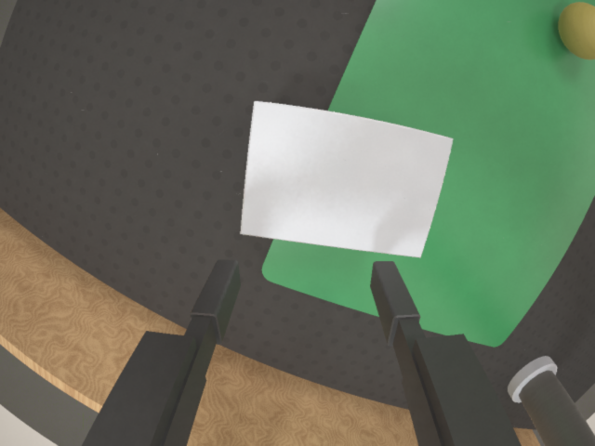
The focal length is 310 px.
1. The spot at pixel column 469, row 207 or the box at column 341, row 180, farther from camera?
The spot at pixel column 469, row 207
2. please estimate depth for the ball at column 578, row 29
No need to be exact. Spell it out.
Fifteen centimetres
3. Quick one: the spot at pixel column 355, row 136 or the spot at pixel column 360, row 335, which is farther out from the camera?
The spot at pixel column 360, row 335
4. Determine whether the spot at pixel column 318, row 172 or the spot at pixel column 139, row 284 is closer to the camera.
The spot at pixel column 318, row 172
5. how far away is the spot at pixel column 235, row 393 from the camera in this shot
No need to be exact. Spell it out.
Thirty centimetres
6. the camera and the spot at pixel column 265, row 385 more than 59 centimetres apart?
Nope
